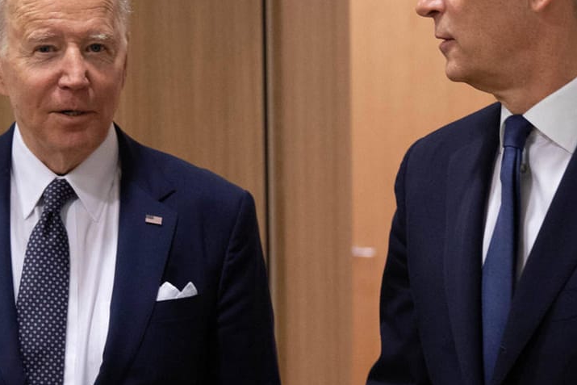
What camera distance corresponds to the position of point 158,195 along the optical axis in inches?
84.9

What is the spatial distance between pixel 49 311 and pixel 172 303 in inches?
6.5

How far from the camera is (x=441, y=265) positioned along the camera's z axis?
190 centimetres

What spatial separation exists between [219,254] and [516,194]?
489 millimetres

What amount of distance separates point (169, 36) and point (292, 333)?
85 cm

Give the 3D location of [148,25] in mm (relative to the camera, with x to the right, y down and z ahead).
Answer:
(-300, -361, 3305)

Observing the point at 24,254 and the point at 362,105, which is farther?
the point at 362,105

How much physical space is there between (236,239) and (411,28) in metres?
6.84

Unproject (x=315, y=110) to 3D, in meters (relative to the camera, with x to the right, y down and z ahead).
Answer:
(0.07, -0.21, 3.82)

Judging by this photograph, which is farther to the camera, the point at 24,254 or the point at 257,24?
the point at 257,24

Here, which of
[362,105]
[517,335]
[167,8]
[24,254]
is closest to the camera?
[517,335]

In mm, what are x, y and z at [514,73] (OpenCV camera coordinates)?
(286, -152, 1884)

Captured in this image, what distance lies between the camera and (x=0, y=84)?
2.19m

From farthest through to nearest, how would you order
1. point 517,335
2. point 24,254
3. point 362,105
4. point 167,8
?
point 362,105, point 167,8, point 24,254, point 517,335

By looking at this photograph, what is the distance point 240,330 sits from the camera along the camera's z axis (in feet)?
6.95

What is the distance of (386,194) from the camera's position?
888 centimetres

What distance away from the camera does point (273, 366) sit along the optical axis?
7.07 ft

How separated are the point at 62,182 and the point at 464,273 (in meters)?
0.61

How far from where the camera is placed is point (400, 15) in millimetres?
8899

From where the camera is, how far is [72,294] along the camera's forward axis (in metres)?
2.10

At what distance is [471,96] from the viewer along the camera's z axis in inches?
338

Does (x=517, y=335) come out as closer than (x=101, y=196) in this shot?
Yes

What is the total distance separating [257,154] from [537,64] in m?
1.82
